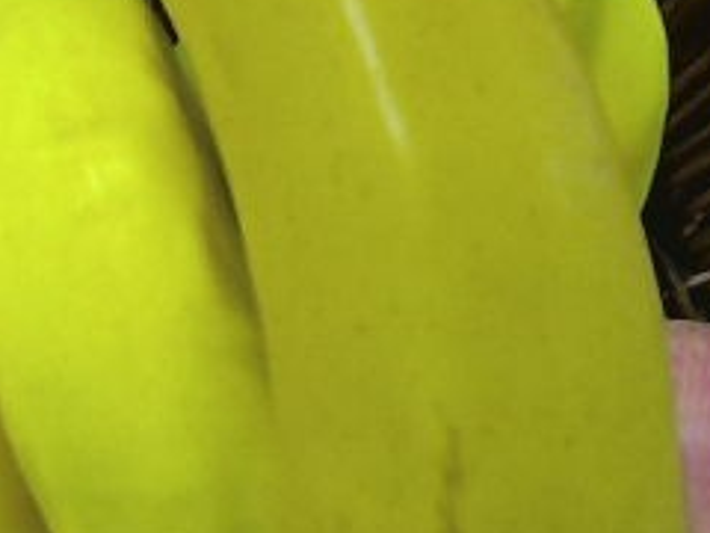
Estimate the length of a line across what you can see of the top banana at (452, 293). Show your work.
True size ≈ 3.2 cm
Opposite edges: (268, 338), (642, 247)
Apparent size = √((642 - 268)² + (338 - 247)²) = 385 px
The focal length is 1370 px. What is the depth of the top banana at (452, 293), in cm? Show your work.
Depth = focal length · true size / apparent size = 1370 · 3.2 / 385 = 11.4 cm
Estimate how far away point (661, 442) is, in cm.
11.2
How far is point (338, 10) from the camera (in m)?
0.112
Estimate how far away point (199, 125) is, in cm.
12.9
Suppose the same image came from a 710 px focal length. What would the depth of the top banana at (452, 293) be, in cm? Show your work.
Depth = focal length · true size / apparent size = 710 · 3.2 / 385 = 5.9 cm
